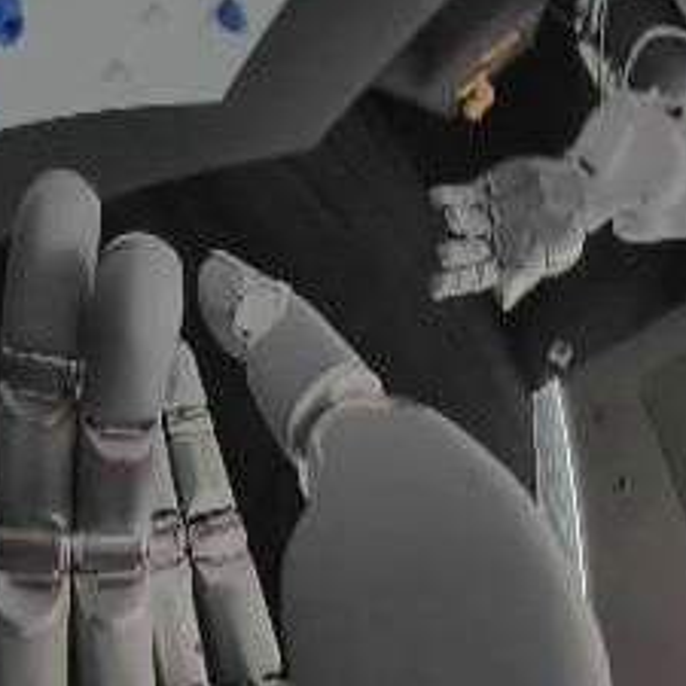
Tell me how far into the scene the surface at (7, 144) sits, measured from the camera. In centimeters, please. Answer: About 21 cm.
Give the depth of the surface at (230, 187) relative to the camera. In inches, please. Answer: About 47 in.
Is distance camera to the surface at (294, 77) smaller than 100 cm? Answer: Yes.
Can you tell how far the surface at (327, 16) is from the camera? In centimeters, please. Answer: About 43 cm.
